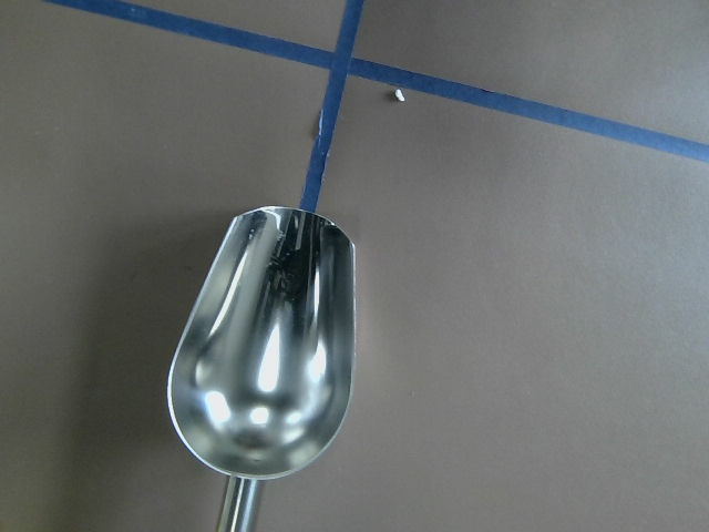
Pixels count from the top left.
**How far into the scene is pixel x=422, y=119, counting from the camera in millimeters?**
308

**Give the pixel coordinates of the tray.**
Not visible.

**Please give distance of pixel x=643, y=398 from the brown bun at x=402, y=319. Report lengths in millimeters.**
Brown bun not found.

